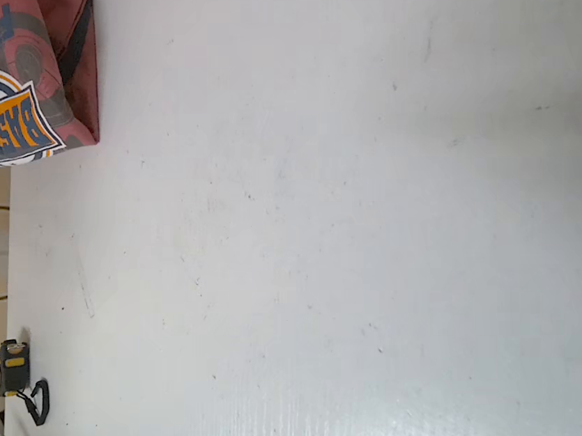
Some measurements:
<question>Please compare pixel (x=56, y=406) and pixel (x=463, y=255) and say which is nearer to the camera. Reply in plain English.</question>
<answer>Going with pixel (x=463, y=255).</answer>
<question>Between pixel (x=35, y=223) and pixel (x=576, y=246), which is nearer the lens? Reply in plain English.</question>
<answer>That would be pixel (x=576, y=246).</answer>
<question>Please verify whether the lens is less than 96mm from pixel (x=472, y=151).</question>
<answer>No.</answer>
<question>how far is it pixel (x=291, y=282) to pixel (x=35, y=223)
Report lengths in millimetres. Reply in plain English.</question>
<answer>approx 454mm</answer>
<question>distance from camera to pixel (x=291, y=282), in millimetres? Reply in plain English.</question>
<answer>Approximately 229mm.</answer>
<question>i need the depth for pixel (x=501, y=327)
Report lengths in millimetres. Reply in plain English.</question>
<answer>I'd estimate 164mm.</answer>
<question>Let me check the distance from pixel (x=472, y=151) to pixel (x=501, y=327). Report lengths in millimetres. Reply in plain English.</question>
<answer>~55mm</answer>
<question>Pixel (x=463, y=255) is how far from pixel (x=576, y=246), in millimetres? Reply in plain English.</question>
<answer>Roughly 32mm in a straight line.</answer>
